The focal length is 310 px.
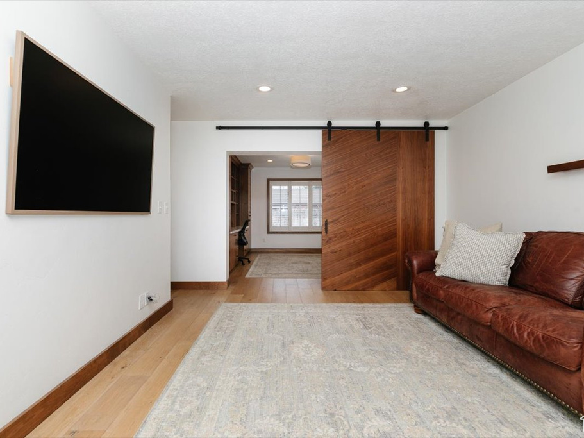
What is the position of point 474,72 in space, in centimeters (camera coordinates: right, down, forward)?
(174, -140, 305)

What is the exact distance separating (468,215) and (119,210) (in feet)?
13.2

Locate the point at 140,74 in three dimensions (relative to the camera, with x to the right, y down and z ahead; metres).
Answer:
(-1.35, -1.28, 2.71)

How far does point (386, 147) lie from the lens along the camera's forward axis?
4561 millimetres

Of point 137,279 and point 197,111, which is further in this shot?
point 197,111

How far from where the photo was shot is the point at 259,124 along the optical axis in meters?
4.54

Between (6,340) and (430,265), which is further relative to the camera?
(430,265)

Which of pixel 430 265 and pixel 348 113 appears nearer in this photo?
pixel 430 265

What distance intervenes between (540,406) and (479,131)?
3111 mm

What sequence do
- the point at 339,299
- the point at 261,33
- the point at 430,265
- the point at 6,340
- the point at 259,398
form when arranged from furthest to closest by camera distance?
the point at 339,299 → the point at 430,265 → the point at 261,33 → the point at 259,398 → the point at 6,340

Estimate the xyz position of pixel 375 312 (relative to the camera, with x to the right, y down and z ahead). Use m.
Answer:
(0.91, 1.03, 3.45)

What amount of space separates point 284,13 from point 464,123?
313cm

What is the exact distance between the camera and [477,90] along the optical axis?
350cm

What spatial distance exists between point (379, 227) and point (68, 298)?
150 inches

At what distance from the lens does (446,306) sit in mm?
2710

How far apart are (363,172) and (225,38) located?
2.74 meters

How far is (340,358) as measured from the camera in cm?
232

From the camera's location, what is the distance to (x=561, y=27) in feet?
7.61

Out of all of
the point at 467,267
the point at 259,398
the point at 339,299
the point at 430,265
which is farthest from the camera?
the point at 339,299

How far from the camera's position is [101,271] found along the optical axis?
2.13 metres

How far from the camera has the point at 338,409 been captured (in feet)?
5.64

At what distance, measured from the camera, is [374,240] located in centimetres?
455

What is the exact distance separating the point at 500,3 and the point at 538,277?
193 cm
